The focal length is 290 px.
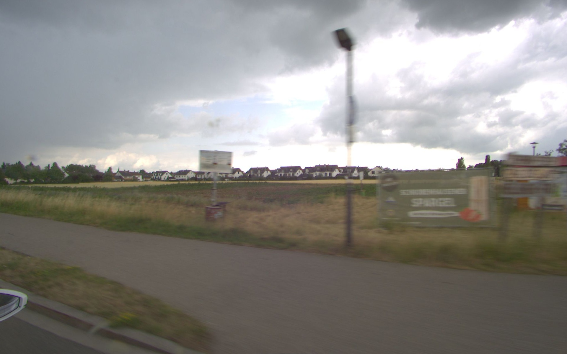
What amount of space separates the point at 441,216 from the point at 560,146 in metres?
39.9

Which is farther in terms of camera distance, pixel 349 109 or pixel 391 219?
pixel 391 219

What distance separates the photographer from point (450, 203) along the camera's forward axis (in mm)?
9332

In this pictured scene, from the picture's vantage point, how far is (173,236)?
8.09 m

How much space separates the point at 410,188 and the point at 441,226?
151cm

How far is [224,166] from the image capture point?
9.97 metres

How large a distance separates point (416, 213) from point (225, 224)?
242 inches

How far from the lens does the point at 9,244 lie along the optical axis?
6.93 m

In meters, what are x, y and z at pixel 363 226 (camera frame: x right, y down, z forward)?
(2.74, 1.45, 9.96)

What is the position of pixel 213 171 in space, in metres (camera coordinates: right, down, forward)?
(-2.42, -0.37, 10.01)

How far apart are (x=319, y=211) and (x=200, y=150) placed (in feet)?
25.8

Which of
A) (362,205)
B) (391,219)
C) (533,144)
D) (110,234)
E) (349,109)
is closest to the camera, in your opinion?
(349,109)

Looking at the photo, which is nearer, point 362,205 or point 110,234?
point 110,234

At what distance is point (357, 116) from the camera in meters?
5.97

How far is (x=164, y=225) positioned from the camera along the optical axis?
917cm

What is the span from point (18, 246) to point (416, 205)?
1089cm

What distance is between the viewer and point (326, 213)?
1524cm

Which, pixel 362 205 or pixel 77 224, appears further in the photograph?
pixel 362 205

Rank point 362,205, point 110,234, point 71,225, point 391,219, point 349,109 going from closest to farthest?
1. point 349,109
2. point 110,234
3. point 391,219
4. point 71,225
5. point 362,205

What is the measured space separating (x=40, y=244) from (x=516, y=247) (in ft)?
33.2

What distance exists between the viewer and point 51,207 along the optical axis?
14016mm

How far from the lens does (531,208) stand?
41.5 feet

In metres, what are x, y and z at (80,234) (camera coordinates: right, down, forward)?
(-5.93, 1.46, 8.47)
